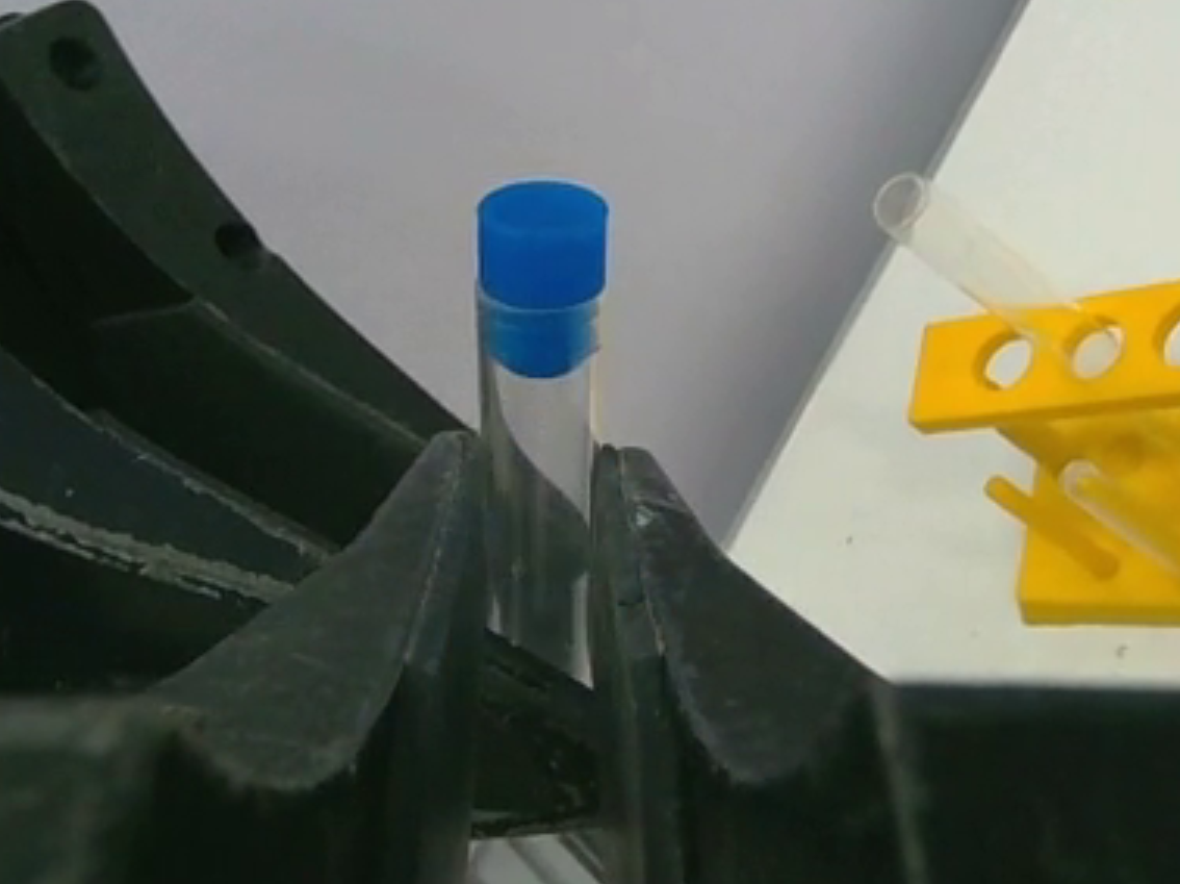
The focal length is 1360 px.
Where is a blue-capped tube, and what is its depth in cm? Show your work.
Pixel: (535, 217)
Endpoints: (543, 182), (543, 654)
Apparent size = 654 − 182 = 472 px
True size ≈ 5.1 cm
Distance = focal length × true size / apparent size = 1360 × 5.1 / 472 = 14.7 cm
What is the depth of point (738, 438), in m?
0.690
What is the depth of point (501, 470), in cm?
14.2
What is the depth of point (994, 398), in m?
0.437
